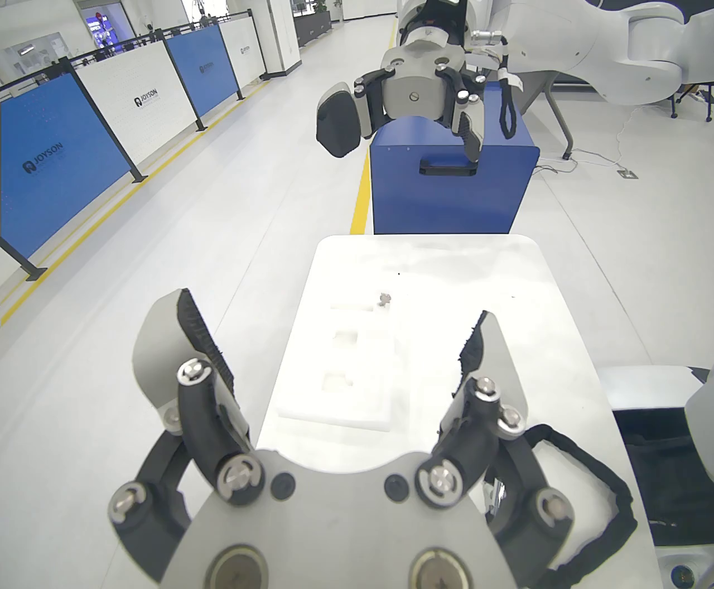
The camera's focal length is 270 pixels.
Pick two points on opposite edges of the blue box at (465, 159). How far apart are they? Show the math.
Actual span ≈ 40.7 cm
Endpoints: (370, 163), (538, 156)
Apparent span = √((538 − 370)² + (163 − 156)²) = 168 px
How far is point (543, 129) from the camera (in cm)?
240.1
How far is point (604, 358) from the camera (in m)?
1.06
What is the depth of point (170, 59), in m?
3.02
